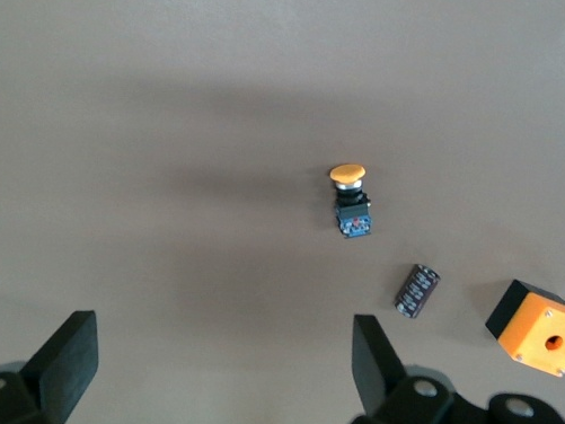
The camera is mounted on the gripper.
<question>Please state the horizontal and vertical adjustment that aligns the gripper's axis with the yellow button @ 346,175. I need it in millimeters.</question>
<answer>right: 113 mm, up: 12 mm</answer>
